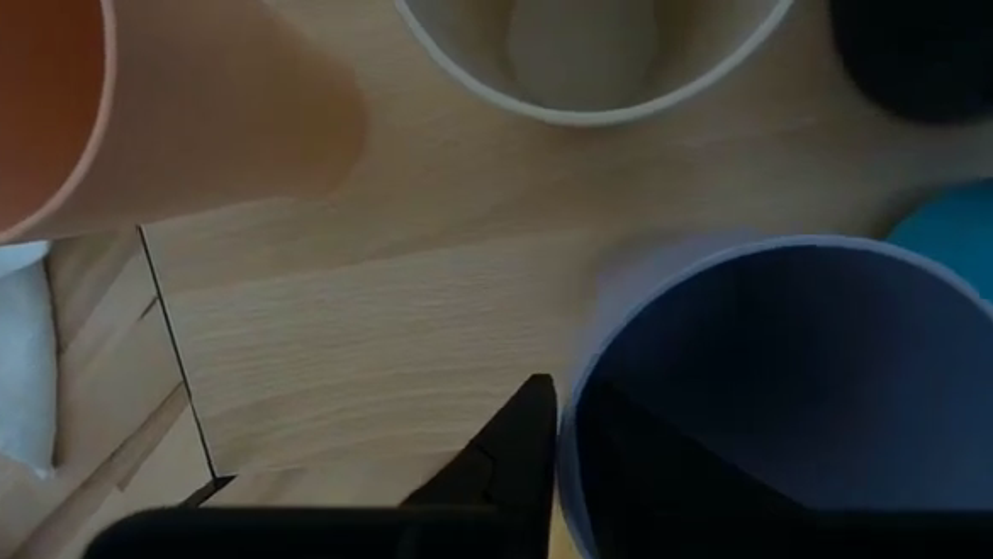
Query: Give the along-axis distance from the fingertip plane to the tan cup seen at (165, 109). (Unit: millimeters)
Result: 10
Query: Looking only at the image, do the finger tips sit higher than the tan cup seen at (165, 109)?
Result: no
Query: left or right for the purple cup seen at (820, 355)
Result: right
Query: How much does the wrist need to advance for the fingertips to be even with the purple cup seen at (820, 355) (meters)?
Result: 0.023
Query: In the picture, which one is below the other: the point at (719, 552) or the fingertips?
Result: the point at (719, 552)
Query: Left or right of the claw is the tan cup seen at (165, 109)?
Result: left
